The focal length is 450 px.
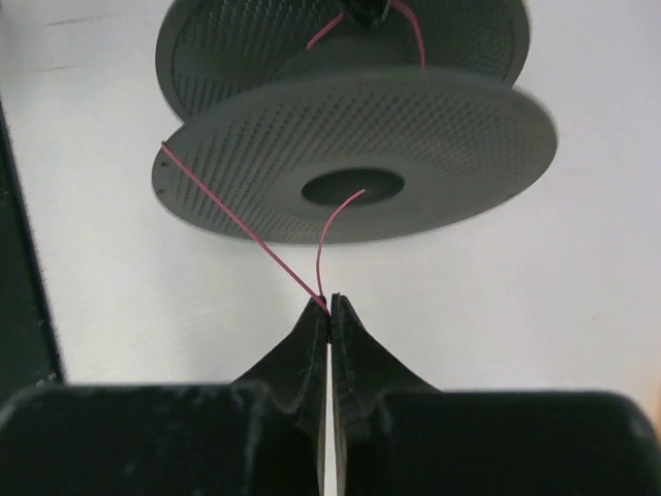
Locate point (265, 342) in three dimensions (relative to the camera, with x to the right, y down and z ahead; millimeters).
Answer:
(-51, 75, 353)

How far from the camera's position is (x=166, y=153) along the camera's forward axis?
0.591ft

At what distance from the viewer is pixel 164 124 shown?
14.70 inches

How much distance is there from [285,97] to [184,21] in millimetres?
97

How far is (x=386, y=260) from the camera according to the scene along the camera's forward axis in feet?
1.263

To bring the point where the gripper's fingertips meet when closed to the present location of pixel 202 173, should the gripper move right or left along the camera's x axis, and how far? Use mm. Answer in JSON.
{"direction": "left", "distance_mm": 54}

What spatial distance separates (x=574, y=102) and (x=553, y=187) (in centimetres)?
10.1

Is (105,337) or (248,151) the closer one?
(248,151)

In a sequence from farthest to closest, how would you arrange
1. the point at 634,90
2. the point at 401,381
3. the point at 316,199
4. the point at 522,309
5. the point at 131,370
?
the point at 634,90 > the point at 522,309 > the point at 131,370 > the point at 316,199 > the point at 401,381

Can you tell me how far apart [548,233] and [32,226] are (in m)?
0.443

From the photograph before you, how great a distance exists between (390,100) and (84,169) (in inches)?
11.76

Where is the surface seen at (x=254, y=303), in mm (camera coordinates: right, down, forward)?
(-61, 44, 358)

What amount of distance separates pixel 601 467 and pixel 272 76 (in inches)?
9.17

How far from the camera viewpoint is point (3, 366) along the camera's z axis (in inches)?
12.42

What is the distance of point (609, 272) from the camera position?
425 mm

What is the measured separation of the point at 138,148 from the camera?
36.6 centimetres

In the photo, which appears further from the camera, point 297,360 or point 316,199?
point 316,199

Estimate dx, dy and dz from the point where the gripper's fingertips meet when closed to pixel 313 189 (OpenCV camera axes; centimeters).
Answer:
(-0.8, -4.8, 6.9)

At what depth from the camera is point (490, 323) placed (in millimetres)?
392

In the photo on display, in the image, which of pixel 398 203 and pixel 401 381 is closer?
pixel 401 381

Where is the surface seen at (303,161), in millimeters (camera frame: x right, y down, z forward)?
(-11, -35, 184)

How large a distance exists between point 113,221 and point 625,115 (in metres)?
0.510

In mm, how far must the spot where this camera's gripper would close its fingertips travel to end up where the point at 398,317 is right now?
238

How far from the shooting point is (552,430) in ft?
0.101

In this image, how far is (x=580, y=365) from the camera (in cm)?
40.1

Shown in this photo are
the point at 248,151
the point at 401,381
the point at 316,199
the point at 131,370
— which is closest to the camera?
the point at 401,381

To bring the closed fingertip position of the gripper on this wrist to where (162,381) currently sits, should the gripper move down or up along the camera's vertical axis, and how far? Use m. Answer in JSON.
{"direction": "down", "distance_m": 0.081}
